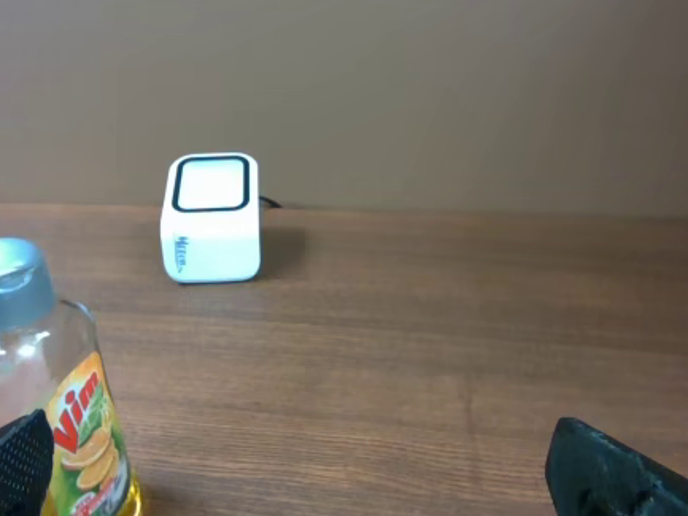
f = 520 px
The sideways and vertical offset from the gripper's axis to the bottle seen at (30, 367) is 0.104 meters to the left and 0.051 meters down.
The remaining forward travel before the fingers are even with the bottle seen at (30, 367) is 0.089 meters.
